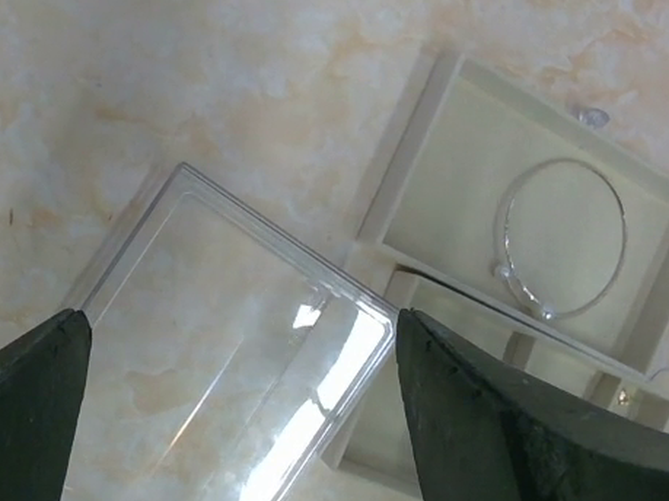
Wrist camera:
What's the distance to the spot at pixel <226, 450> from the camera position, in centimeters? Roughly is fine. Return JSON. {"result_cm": 39}
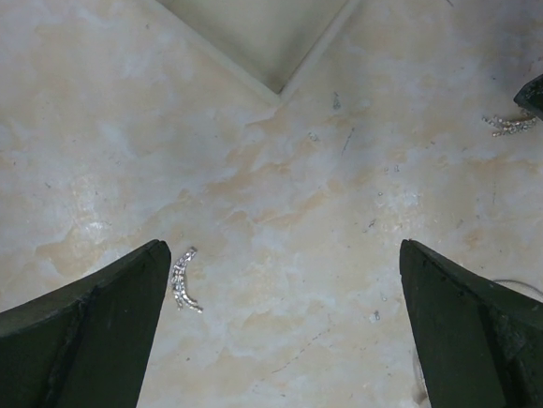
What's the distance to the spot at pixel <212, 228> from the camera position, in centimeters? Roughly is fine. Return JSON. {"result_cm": 26}
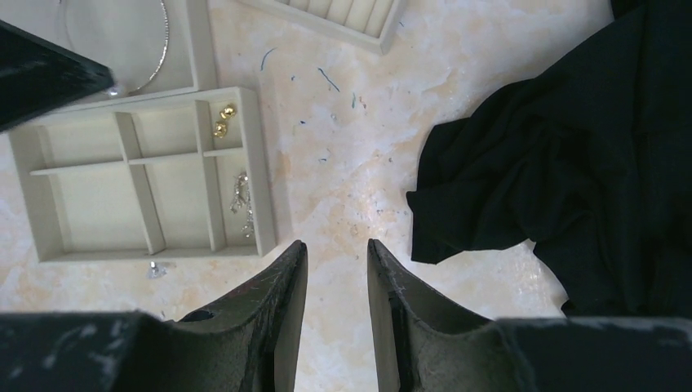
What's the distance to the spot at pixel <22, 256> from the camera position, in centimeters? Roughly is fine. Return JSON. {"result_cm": 36}
